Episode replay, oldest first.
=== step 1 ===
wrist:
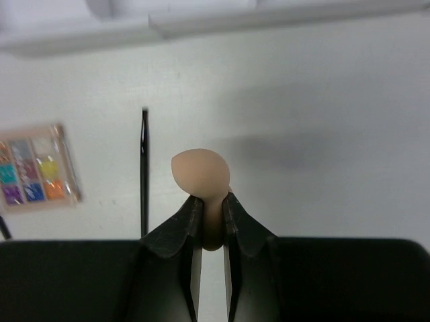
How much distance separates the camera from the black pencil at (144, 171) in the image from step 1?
8.6in

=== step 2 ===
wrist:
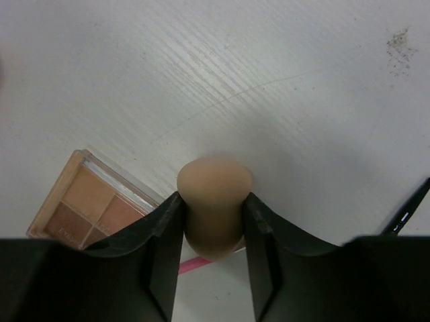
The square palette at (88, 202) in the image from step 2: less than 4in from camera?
nope

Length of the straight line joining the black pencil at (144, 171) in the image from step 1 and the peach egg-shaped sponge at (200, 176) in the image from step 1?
4.1in

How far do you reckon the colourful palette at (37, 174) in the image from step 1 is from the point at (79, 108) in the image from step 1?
2.8in

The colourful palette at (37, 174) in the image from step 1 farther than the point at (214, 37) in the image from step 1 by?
1.2in

